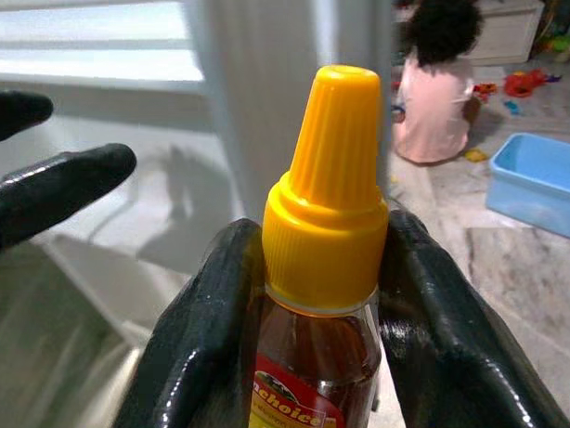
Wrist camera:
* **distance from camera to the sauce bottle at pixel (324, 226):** 7.2cm
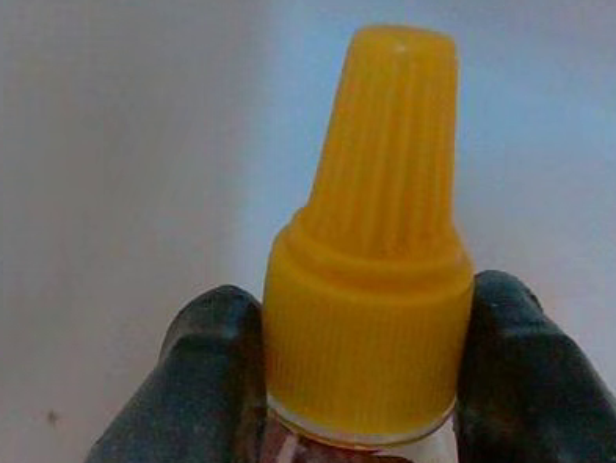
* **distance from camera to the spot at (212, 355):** 7.3cm
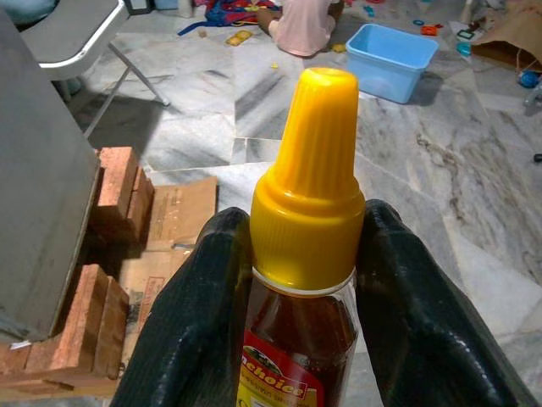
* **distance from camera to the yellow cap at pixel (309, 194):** 6.9cm
